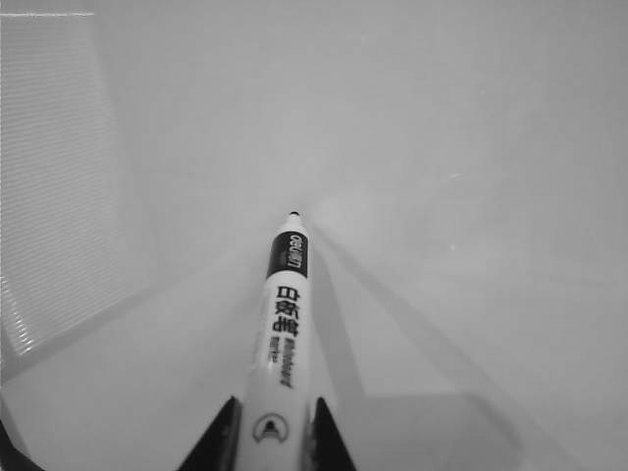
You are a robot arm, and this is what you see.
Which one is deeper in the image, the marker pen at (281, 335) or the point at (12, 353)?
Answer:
point at (12, 353)
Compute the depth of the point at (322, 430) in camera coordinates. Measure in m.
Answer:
0.085
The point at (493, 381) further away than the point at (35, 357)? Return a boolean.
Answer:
false
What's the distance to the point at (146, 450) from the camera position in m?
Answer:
0.380
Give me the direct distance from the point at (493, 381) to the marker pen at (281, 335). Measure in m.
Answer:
0.109
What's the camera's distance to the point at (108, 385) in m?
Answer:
0.389
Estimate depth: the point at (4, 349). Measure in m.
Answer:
0.491
